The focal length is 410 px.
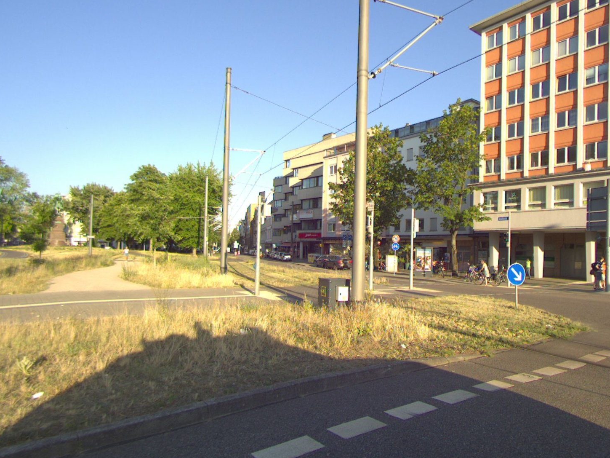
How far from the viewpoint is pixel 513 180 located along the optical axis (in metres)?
35.1

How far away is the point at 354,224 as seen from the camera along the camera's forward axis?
9.10 meters

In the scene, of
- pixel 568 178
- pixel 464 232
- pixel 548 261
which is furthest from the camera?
pixel 464 232

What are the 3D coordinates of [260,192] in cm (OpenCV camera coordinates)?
(-147, -117, 1408)

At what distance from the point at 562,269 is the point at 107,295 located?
39655 mm

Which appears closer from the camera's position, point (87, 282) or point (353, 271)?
point (353, 271)

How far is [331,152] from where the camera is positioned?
65.9 metres

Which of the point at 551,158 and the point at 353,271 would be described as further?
the point at 551,158

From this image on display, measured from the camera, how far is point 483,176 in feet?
124

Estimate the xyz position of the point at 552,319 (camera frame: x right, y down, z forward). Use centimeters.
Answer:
(502, 176, 814)

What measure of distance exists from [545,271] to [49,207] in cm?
3944

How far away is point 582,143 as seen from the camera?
3250cm

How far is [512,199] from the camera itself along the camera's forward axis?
3517 cm

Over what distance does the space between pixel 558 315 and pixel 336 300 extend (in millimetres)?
4849

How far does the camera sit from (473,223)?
3799cm

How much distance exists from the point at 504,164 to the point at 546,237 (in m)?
8.47

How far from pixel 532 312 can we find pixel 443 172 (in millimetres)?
26046

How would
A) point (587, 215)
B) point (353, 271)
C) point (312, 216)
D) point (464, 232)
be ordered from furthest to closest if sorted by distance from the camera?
point (312, 216)
point (464, 232)
point (587, 215)
point (353, 271)

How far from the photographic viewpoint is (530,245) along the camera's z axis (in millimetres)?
35832

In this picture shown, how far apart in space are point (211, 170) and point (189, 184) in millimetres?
4578

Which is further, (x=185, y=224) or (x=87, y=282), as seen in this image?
(x=185, y=224)

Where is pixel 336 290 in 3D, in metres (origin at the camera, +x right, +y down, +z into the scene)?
(0.74, 1.34, 9.36)

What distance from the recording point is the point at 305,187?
263 ft
